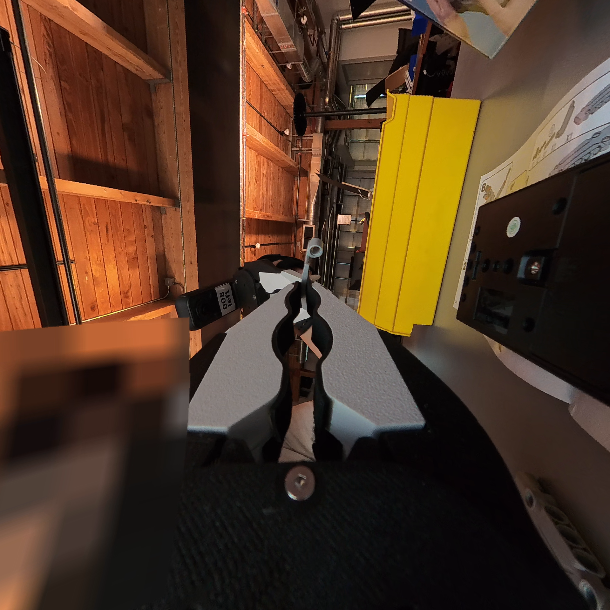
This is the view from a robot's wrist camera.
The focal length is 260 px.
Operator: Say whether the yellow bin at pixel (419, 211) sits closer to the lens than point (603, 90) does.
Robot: no
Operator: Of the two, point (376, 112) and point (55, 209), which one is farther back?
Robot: point (376, 112)
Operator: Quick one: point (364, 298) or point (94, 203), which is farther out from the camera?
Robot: point (94, 203)
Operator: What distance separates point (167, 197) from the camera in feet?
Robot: 10.1 ft
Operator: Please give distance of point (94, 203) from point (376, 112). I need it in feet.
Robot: 9.5 ft
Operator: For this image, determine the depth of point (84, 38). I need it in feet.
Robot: 7.0 ft
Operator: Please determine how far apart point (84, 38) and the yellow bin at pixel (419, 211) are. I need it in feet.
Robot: 11.2 ft
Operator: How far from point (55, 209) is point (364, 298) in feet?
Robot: 7.9 ft
